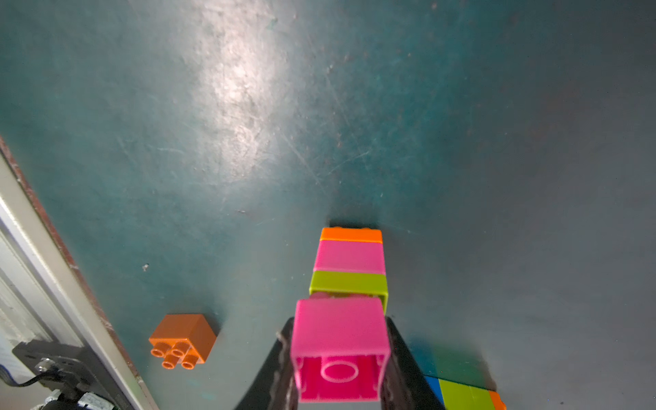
Q1. What is the true 3D distance from the spot at (101, 229) to the spot at (147, 376)?
A1. About 19.0 cm

Q2. Guess how far the spot at (452, 355) is from the lens.
A2. About 18.3 cm

Q3. How far back from the lens is the spot at (242, 297)?
A3. About 16.9 cm

Q4. Ranking the spot at (206, 247) and the spot at (147, 376) by distance from the camera, which comes out farther?
A4. The spot at (147, 376)

